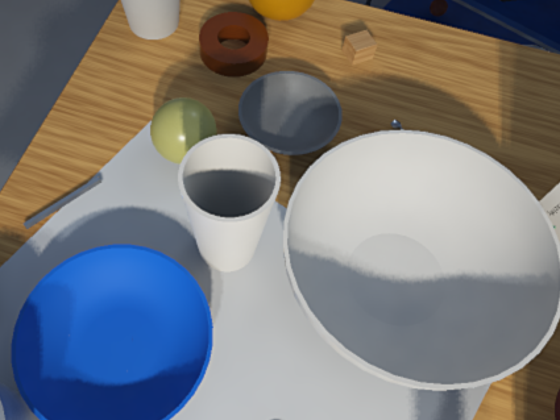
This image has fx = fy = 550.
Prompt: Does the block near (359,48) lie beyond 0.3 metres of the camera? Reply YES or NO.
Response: YES

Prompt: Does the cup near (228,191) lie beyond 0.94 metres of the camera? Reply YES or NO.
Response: NO

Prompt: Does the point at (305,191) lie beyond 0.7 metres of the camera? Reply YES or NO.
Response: NO

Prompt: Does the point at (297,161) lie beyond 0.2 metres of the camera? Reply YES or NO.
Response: YES

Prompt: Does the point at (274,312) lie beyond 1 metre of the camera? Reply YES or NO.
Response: NO

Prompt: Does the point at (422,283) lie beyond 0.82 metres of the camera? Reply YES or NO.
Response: NO

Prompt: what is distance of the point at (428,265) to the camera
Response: 0.457 metres

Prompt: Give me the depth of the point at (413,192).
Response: 0.468 metres

